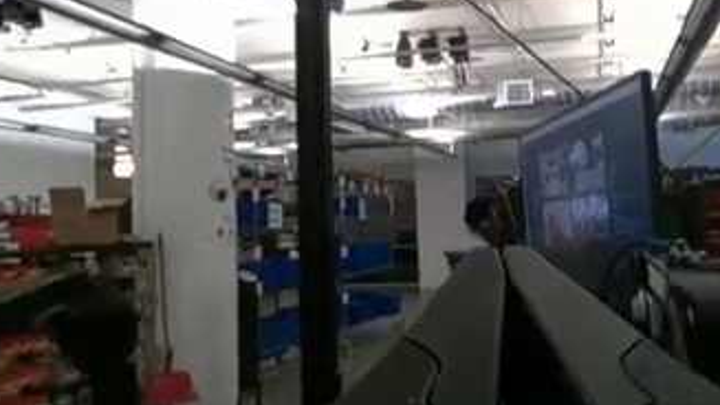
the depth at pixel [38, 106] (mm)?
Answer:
5843 millimetres.
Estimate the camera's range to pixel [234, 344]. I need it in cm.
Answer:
514.6 centimetres.
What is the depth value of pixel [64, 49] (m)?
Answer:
5.464 metres.
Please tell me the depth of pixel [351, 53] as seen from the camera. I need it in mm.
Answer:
5384 millimetres.
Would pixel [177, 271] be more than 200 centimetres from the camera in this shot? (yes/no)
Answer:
Yes.
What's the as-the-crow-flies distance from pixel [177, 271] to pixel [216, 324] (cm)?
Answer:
45.7 centimetres.
